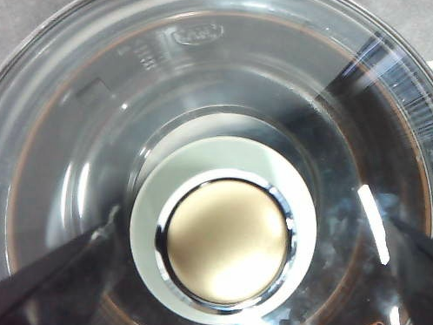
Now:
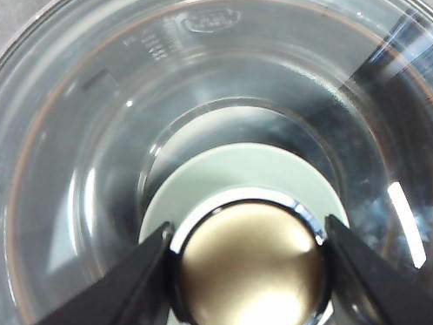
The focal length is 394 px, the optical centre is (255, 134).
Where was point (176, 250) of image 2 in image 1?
[163, 221]
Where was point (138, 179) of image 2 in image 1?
[128, 179]
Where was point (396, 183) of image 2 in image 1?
[366, 185]
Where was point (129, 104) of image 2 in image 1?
[120, 110]
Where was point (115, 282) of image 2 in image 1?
on the gripper
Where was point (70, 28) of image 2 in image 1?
[71, 38]
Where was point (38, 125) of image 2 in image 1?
[39, 124]
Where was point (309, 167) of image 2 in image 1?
[280, 158]
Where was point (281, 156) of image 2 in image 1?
[256, 147]
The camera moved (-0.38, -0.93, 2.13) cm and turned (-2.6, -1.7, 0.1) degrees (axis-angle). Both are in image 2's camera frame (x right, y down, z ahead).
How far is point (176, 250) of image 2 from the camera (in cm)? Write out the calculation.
Same point in image 1: (163, 221)
Lens distortion: small
Corrected for the turn = (163, 221) rotated by (2.6, 1.7, -0.1) degrees = (176, 202)
Parallax in y = 202 - 250 = -48 px
Pixels from centre = 202 - 134 = 68 px
Depth = (focal length · move down - pixels from centre · move ahead) / parallax = (394 · (-0.93) - 68 · 2.13) / (-48) = (-366.42 - 144.84) / (-48) = -511.26 / (-48) = 10.7 cm
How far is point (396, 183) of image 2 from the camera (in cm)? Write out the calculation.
Same point in image 1: (366, 185)
Lens distortion: small
Corrected for the turn = (366, 185) rotated by (2.6, 1.7, -0.1) degrees = (378, 167)
Parallax in x = 378 - 396 = -18 px
Pixels from centre = 378 - 255 = 123 px
Depth = (focal length · move right - pixels from centre · move ahead) / parallax = (394 · (-0.38) - 123 · 2.13) / (-18) = (-149.72 - 261.99) / (-18) = -411.71 / (-18) = 22.9 cm
